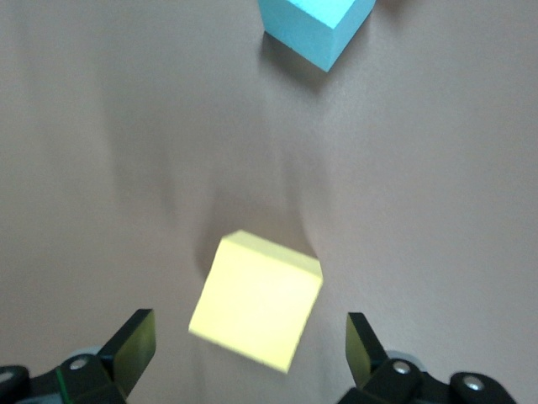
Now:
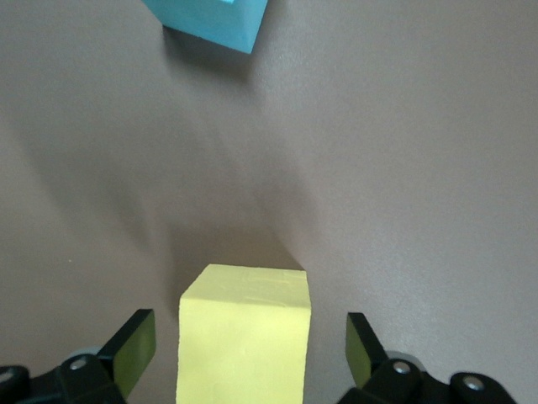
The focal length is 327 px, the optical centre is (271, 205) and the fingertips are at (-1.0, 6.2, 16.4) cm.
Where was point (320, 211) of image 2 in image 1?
[345, 214]
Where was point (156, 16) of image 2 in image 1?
[262, 21]
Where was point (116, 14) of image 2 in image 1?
[230, 12]
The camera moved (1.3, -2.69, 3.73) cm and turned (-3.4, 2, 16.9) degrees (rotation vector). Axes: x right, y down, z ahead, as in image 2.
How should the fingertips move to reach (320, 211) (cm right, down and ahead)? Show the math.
In image 1: (345, 214)
Lens distortion: small
Without the rotation = (345, 214) rotated by (3.4, -2, -16.9) degrees = (330, 175)
Shift in y = 175 - 211 = -36 px
Pixels from centre = 175 - 205 = -30 px
Depth = (focal length * move down - pixels from centre * move ahead) / shift = (327 * (-2.69) - (-30) * 3.73) / (-36) = (-879.63 - (-111.9)) / (-36) = -767.73 / (-36) = 21.3 cm
Right of the camera = (x - centre x) * depth / focal length = (320 - 271) * 21.3 / 327 = 3.2 cm
Down from the camera = (y - centre y) * depth / focal length = (211 - 205) * 21.3 / 327 = 0.4 cm
From the fingertips = (right, down, depth) - fingertips = (3.2, 0.4, 21.3) - (-1.0, 6.2, 16.4) = (4.2, -5.8, 4.9) cm
If I closed now, would that point be between the fingertips? no
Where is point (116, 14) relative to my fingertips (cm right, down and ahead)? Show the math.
In image 1: (230, 12)
Lens distortion: small
Without the rotation = (230, 12) rotated by (3.4, -2, -16.9) degrees = (157, 7)
Shift in x = 157 - 116 = 41 px
Pixels from centre = 157 - 271 = -114 px
Depth = (focal length * move right - pixels from centre * move ahead) / shift = (327 * 1.3 - (-114) * 3.73) / 41 = (425.1 - (-425.22)) / 41 = 850.32 / 41 = 20.7 cm
Right of the camera ≈ -10.0 cm
Down from the camera ≈ -12.2 cm
From the fingertips = (right, down, depth) - fingertips = (-10.0, -12.2, 20.7) - (-1.0, 6.2, 16.4) = (-9.0, -18.4, 4.3) cm
If I closed now, would that point be between the fingertips? no
